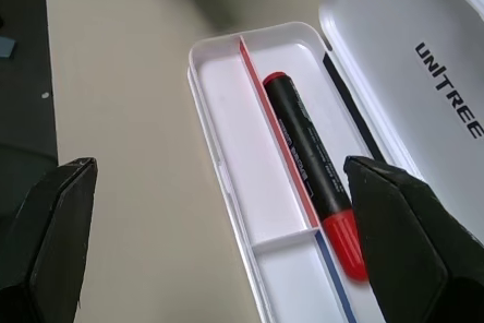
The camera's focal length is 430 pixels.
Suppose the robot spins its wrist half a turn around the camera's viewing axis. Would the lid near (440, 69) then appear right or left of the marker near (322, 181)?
left
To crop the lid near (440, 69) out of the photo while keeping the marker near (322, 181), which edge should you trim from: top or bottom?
top
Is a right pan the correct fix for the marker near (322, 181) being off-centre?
yes
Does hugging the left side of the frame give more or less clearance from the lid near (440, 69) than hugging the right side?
more
